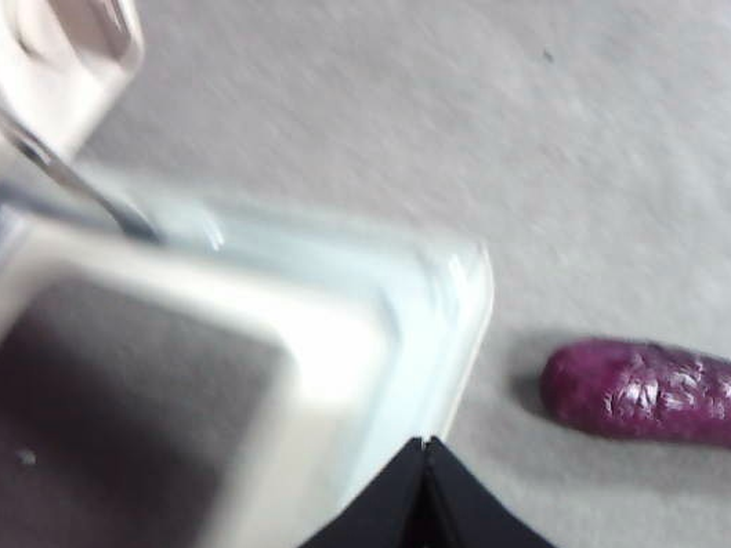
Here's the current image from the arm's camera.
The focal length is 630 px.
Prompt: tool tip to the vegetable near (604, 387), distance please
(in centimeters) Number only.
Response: 13.1

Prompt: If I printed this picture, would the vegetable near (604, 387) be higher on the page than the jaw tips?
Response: yes

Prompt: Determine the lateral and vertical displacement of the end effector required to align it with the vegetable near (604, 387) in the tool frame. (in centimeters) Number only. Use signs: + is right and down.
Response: (6.7, 3.1)

